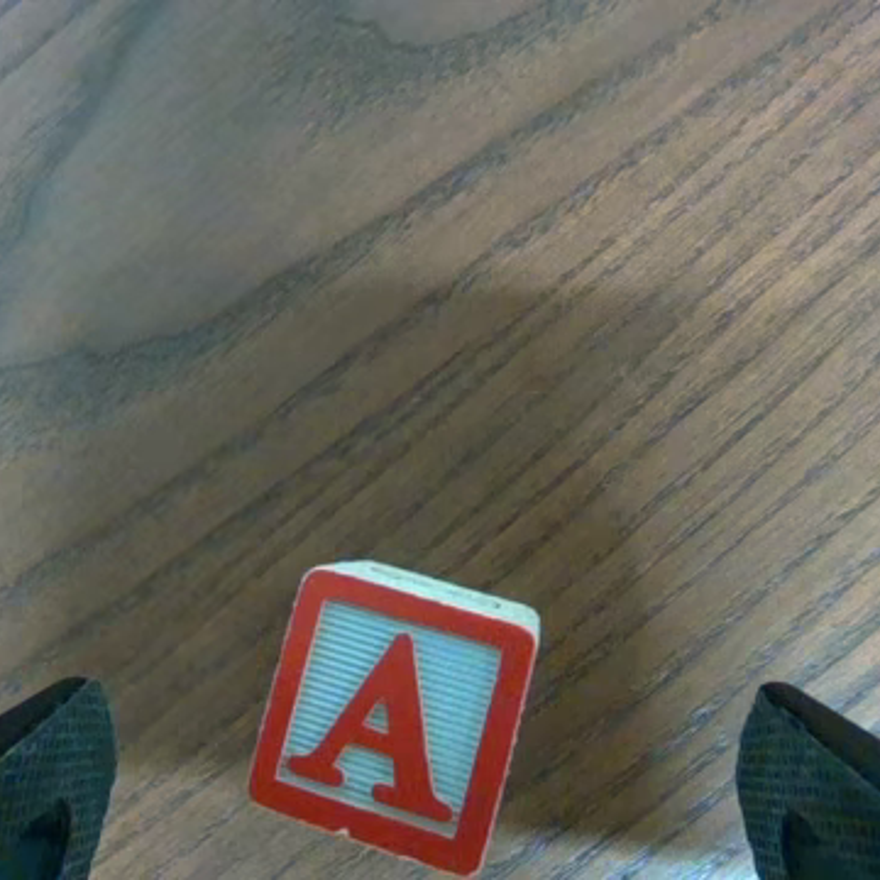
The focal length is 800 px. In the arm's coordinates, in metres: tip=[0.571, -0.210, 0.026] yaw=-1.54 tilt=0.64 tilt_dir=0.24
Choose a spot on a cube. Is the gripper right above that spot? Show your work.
Cube: at (409, 649)
Spot straight below the gripper: (411, 722)
Offset right in the picture ≈ 0.000 m
Offset up in the picture ≈ 0.009 m
Picture right, in the arm's axes = (cos(yaw), sin(yaw)) = (cos(-1.54), sin(-1.54)) = (0.031, -1.000)
Picture up, in the arm's axes = (-sin(yaw), cos(yaw)) = (1.000, 0.031)
Move = offset right * picture right + offset up * picture up = 0.000 * (0.031, -1.000) + 0.009 * (1.000, 0.031) = (0.009, 0.000) m
New position = tip + move = (0.571, -0.210) + (0.009, 0.000) = (0.580, -0.210) m
Length of the move = sqrt(0.009^2 + 0.000^2) = 0.009 m
Lined up (within 0.02 m)? 0.009 < 0.02, so yes
